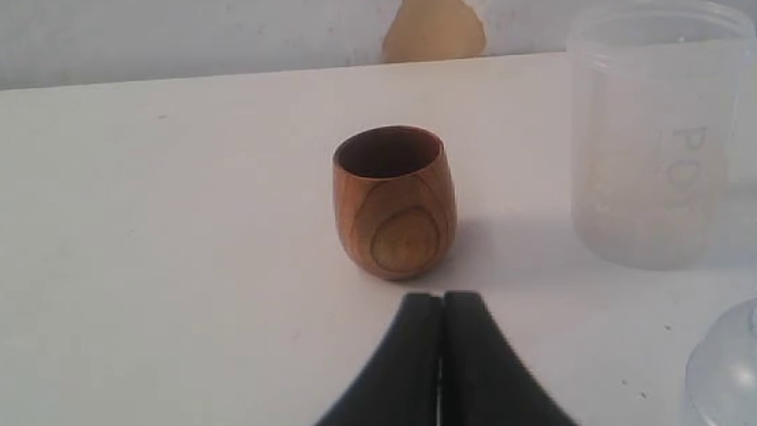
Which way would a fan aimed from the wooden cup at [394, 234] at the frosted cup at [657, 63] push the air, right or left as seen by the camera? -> right
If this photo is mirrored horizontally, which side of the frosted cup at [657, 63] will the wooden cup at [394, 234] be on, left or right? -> right
